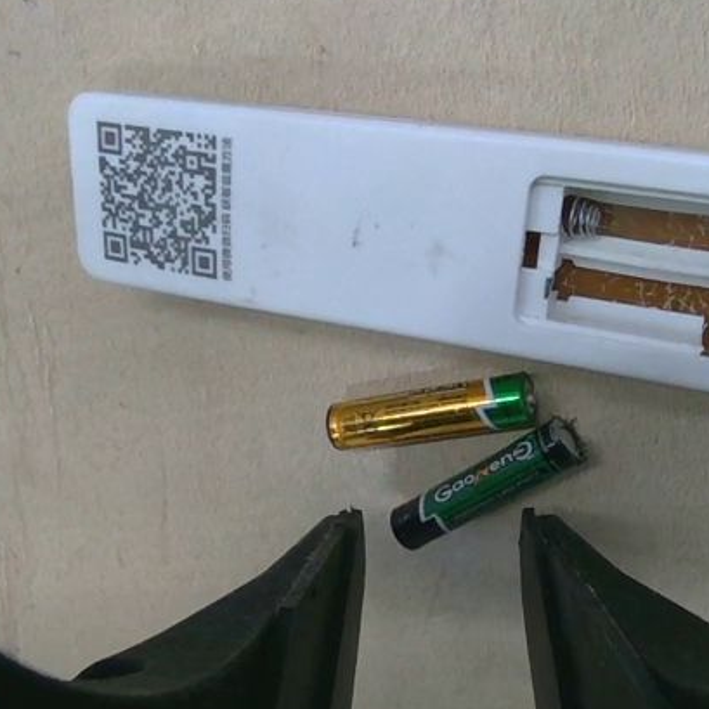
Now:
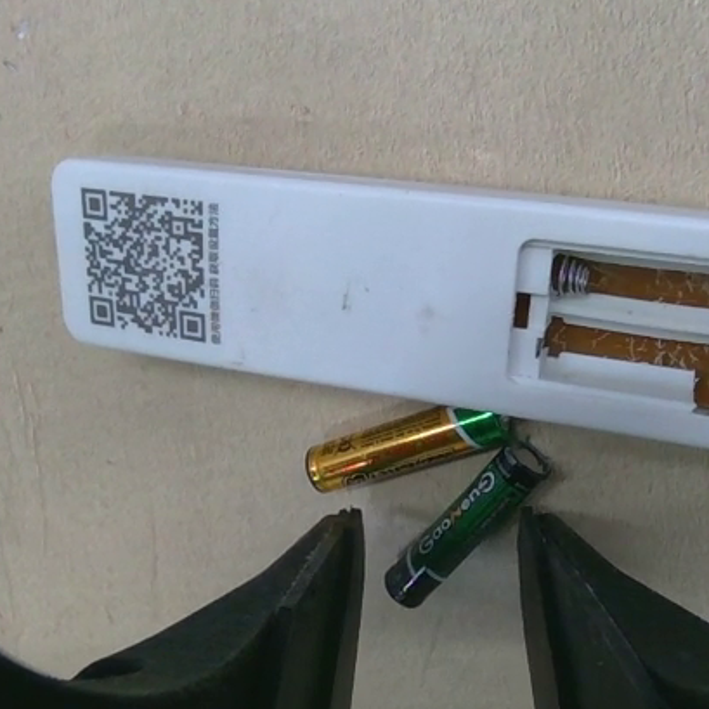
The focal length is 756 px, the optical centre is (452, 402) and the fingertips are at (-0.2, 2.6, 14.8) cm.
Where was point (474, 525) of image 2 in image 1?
[496, 489]
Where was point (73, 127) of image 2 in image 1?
[91, 65]
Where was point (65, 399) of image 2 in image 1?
[79, 340]
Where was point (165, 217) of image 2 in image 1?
[179, 151]
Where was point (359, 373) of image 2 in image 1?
[368, 312]
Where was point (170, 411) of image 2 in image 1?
[182, 353]
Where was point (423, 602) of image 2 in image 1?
[428, 545]
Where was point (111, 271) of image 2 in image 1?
[125, 206]
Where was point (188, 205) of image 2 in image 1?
[201, 139]
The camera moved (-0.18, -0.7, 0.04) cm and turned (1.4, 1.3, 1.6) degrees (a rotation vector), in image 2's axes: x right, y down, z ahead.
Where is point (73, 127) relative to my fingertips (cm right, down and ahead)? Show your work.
In image 1: (91, 65)
Lens distortion: small
Corrected for the turn = (91, 65) rotated by (-1.4, -1.3, -1.6) degrees = (65, 94)
Disparity in y = 94 − 127 = -33 px
Pixels from centre = 94 − 402 = -308 px
Depth = (focal length × move down − pixels from centre × move ahead) / disparity = (756 × (-0.7) − (-308) × 0.04) / (-33) = (-529.2 − (-12.32)) / (-33) = -516.88 / (-33) = 15.7 cm
Right of the camera ≈ -8.0 cm
Down from the camera ≈ -5.8 cm
Offset = (right, down, depth) − fingertips = (-8.0, -5.8, 15.7) − (-0.2, 2.6, 14.8) = (-7.8, -8.4, 0.9) cm
Between the fingers? no
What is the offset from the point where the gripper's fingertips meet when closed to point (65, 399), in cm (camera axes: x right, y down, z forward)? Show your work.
In image 1: (79, 340)
Lens distortion: small
Corrected for the turn = (79, 340) rotated by (-1.4, -1.3, -1.6) degrees = (57, 369)
Disparity in y = 369 − 399 = -30 px
Pixels from centre = 369 − 402 = -33 px
Depth = (focal length × move down − pixels from centre × move ahead) / disparity = (756 × (-0.7) − (-33) × 0.04) / (-30) = (-529.2 − (-1.32)) / (-30) = -527.88 / (-30) = 17.6 cm
Right of the camera = (x − centre x) × depth / focal length = (65 − 452) × 17.6 / 756 = -9.0 cm
Down from the camera = (y − centre y) × depth / focal length = (399 − 402) × 17.6 / 756 = -0.1 cm
Offset = (right, down, depth) − fingertips = (-9.0, -0.1, 17.6) − (-0.2, 2.6, 14.8) = (-8.8, -2.7, 2.8) cm
Between the fingers? no
